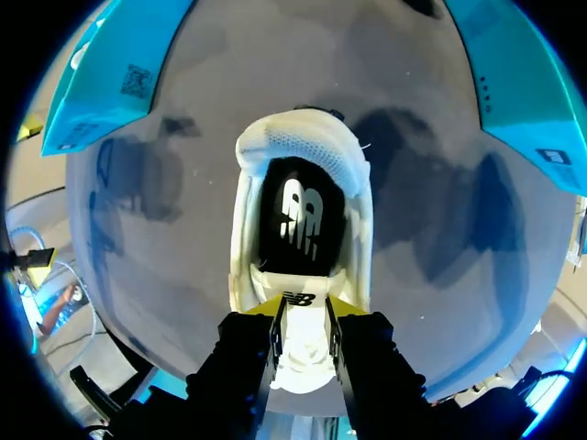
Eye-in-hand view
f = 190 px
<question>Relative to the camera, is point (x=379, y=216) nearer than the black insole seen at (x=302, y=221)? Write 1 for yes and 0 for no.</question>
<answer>0</answer>
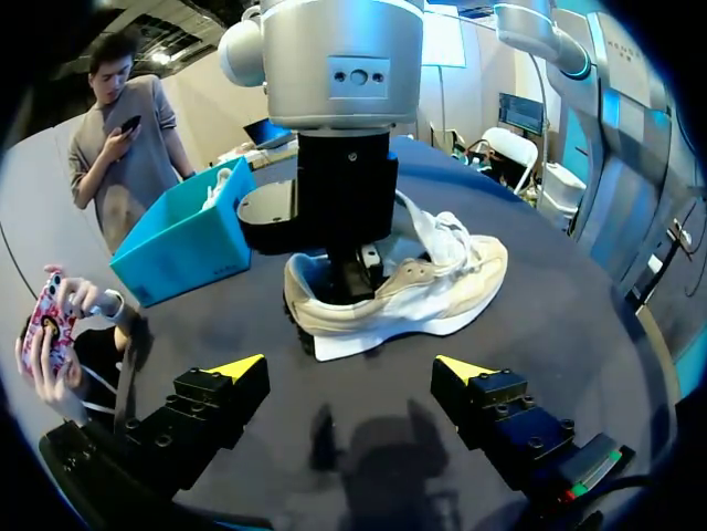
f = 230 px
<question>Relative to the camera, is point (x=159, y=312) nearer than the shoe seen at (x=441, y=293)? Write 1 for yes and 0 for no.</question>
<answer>0</answer>
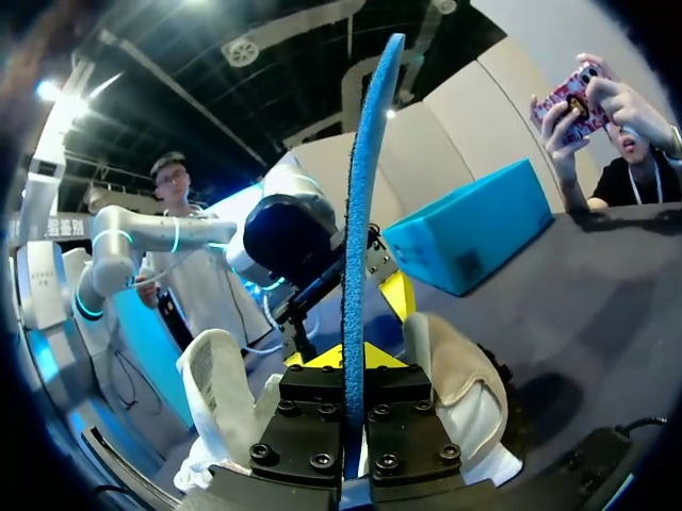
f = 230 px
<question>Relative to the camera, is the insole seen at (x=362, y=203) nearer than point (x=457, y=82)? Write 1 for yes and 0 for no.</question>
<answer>1</answer>
